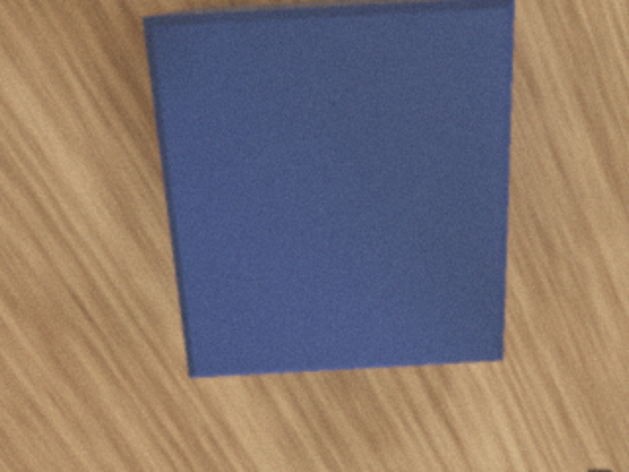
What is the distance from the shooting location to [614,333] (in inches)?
5.77

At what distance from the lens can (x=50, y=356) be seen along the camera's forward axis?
0.15m

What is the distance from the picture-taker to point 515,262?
14.3 cm

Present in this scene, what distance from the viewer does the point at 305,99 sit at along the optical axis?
91mm

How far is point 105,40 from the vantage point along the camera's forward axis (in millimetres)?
132

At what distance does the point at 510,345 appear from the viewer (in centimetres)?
14.7

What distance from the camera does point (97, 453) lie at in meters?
0.15
